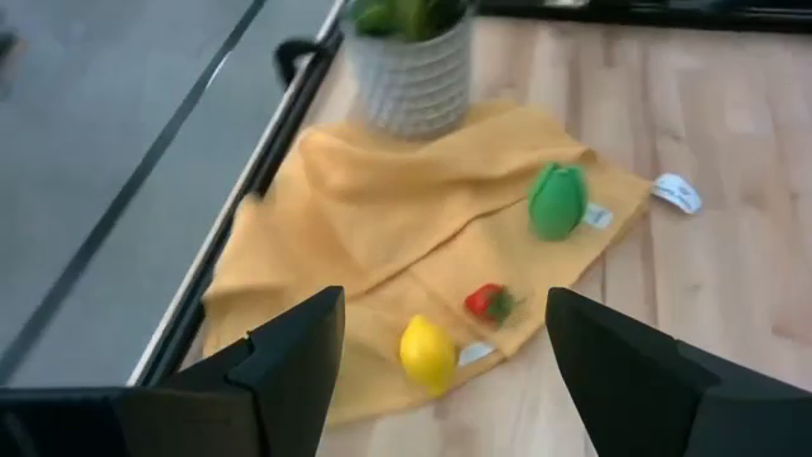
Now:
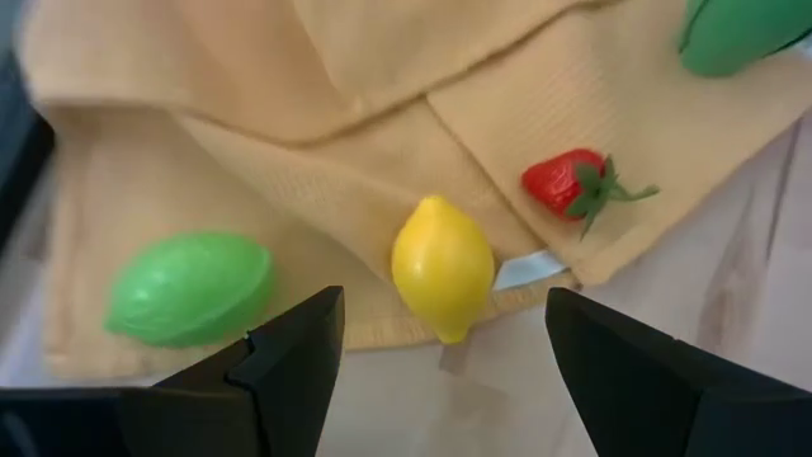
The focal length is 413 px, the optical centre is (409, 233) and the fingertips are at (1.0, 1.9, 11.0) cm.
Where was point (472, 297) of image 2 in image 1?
[444, 367]
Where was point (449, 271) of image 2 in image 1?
[430, 351]
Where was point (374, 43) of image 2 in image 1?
[379, 245]
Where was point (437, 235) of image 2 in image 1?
[421, 333]
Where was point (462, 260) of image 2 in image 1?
[435, 345]
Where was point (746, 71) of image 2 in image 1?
[570, 237]
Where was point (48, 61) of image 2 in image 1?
[229, 272]
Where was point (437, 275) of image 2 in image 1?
[424, 354]
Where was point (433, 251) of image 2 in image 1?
[420, 342]
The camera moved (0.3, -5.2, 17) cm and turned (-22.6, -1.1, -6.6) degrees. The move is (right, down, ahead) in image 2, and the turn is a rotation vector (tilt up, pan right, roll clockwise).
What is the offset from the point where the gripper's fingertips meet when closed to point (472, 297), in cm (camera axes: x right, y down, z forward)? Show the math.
Same point in image 1: (444, 367)
Lens distortion: small
With the camera's turn undone = (444, 367) rotated by (22.6, 1.1, 6.6) degrees = (445, 203)
Disparity in y = 203 - 297 = -94 px
Pixels from centre = 203 - 233 = -30 px
Depth = (focal length · move down - pixels from centre · move ahead) / disparity = (413 · (-5.2) - (-30) · 17) / (-94) = (-2147.6 - (-510)) / (-94) = -1637.6 / (-94) = 17.4 cm
Right of the camera = (x - centre x) · depth / focal length = (472 - 409) · 17.4 / 413 = 2.7 cm
Down from the camera = (y - centre y) · depth / focal length = (297 - 233) · 17.4 / 413 = 2.7 cm
From the fingertips = (right, down, depth) - fingertips = (2.7, 2.7, 17.4) - (1.0, 1.9, 11.0) = (1.7, 0.8, 6.4) cm
Between the fingers? no
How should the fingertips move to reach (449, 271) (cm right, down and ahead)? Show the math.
Same point in image 1: (430, 351)
Lens distortion: small
With the camera's turn undone = (430, 351) rotated by (22.6, 1.1, 6.6) degrees = (433, 187)
Disparity in y = 187 - 271 = -84 px
Pixels from centre = 187 - 233 = -46 px
Depth = (focal length · move down - pixels from centre · move ahead) / disparity = (413 · (-5.2) - (-46) · 17) / (-84) = (-2147.6 - (-782)) / (-84) = -1365.6 / (-84) = 16.3 cm
Right of the camera = (x - centre x) · depth / focal length = (449 - 409) · 16.3 / 413 = 1.6 cm
Down from the camera = (y - centre y) · depth / focal length = (271 - 233) · 16.3 / 413 = 1.5 cm
From the fingertips = (right, down, depth) - fingertips = (1.6, 1.5, 16.3) - (1.0, 1.9, 11.0) = (0.6, -0.4, 5.3) cm
Between the fingers? no
